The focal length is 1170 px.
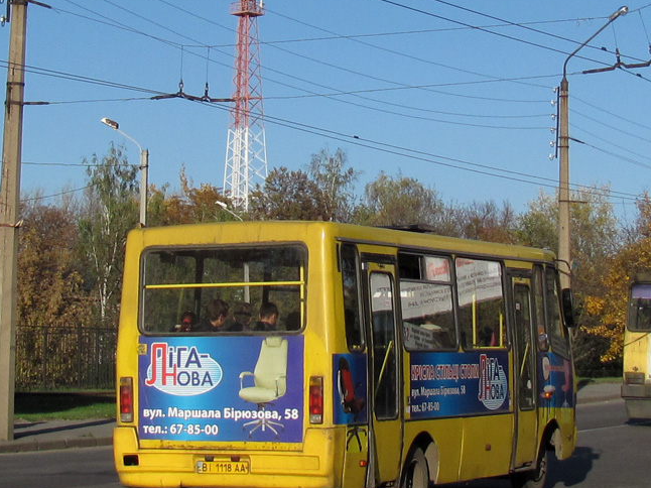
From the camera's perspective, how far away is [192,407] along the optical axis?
10073 mm

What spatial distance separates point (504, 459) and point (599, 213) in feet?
187

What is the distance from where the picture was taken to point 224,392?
32.8 feet

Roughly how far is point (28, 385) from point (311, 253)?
25.1 m

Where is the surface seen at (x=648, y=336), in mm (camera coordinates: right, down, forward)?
(6686, 1908, 24002)

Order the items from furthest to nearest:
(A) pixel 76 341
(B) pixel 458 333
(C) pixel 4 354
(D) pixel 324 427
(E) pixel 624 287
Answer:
1. (E) pixel 624 287
2. (A) pixel 76 341
3. (C) pixel 4 354
4. (B) pixel 458 333
5. (D) pixel 324 427

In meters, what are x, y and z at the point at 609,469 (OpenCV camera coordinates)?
(3.94, 3.13, 16.06)

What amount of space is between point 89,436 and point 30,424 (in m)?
2.77

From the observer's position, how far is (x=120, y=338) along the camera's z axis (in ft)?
34.2

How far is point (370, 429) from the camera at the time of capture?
32.8ft

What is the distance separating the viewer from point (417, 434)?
10795 millimetres

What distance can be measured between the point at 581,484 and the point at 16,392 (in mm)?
18863

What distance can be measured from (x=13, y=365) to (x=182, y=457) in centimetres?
1071

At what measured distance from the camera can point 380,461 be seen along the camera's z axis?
33.2ft

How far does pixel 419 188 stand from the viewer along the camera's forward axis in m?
75.3

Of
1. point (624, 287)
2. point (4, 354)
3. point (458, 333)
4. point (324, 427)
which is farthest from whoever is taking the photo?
point (624, 287)

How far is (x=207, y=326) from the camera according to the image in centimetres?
1026

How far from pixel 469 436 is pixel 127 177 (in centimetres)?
5162

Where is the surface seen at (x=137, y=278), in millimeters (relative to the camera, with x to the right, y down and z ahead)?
(-1705, 316, 10612)

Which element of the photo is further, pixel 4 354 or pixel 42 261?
pixel 42 261

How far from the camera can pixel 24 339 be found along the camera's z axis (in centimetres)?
3488

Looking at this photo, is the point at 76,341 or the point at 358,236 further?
the point at 76,341

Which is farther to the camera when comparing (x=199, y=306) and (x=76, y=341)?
(x=76, y=341)
